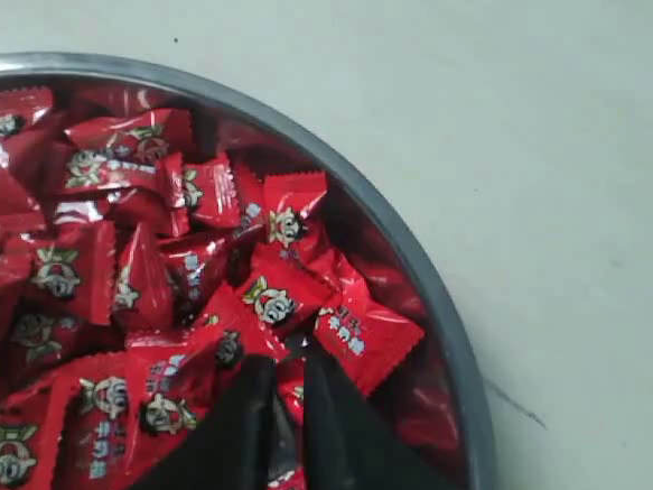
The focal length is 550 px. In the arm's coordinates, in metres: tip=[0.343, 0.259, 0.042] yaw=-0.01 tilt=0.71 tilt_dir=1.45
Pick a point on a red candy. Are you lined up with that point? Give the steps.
Red candy: pixel (143, 292)
Spot straight below the gripper: (267, 409)
Gap right in the image ≈ -0.038 m
Gap up in the image ≈ 0.029 m
Image right, in the arm's axes = (cos(yaw), sin(yaw)) = (cos(-0.01), sin(-0.01)) = (1.000, -0.010)
Image up, in the arm's axes = (-sin(yaw), cos(yaw)) = (0.010, 1.000)
Move = gap right · image right + gap up · image up = -0.038 · (1.000, -0.010) + 0.029 · (0.010, 1.000) = (-0.038, 0.029) m
Target = tip + move = (0.343, 0.259) + (-0.038, 0.029) = (0.305, 0.288) m
Distance to move = √((-0.038)² + 0.029²) = 0.048 m
Lined up (within 0.02 m)? 0.048 ≥ 0.02, so no
